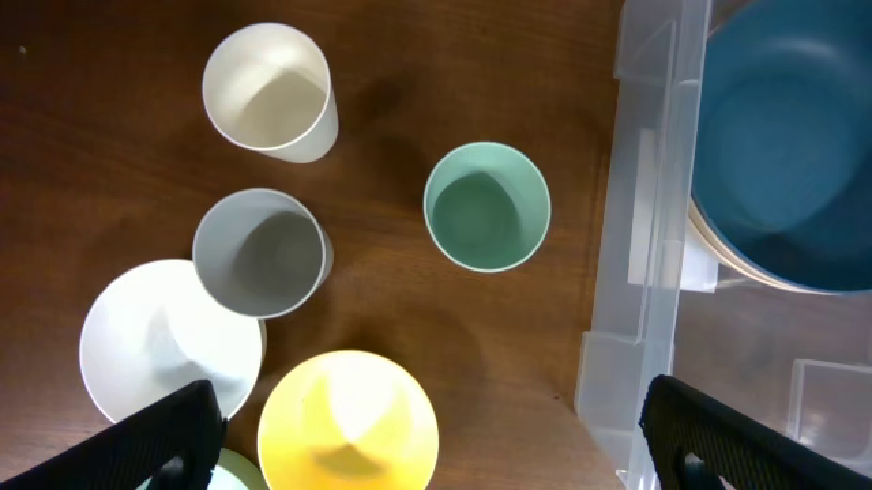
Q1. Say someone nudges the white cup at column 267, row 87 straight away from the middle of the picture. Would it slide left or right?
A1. left

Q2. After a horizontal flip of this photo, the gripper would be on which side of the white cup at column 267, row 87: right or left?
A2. left

